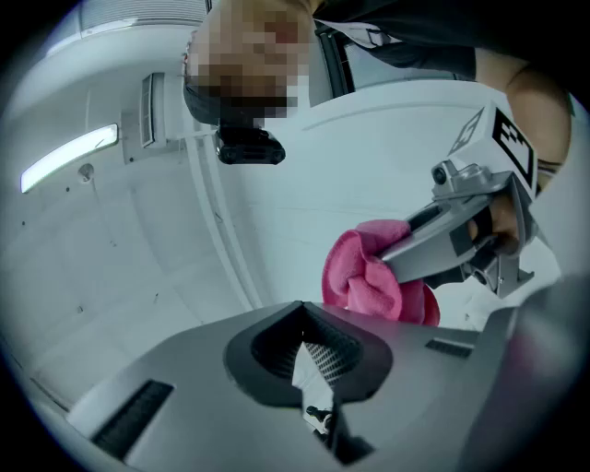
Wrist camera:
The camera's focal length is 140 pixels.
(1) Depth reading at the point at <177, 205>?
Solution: 136.5 cm
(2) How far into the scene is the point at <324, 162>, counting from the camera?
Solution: 69.9 cm
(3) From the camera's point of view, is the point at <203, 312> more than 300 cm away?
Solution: nope
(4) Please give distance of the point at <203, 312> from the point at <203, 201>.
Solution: 170.4 cm
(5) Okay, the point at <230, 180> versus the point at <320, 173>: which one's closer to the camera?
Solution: the point at <320, 173>
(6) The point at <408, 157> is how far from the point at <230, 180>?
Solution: 156.6 cm
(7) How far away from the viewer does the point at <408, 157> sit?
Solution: 42.2 cm
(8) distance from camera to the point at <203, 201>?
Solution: 114.4 cm
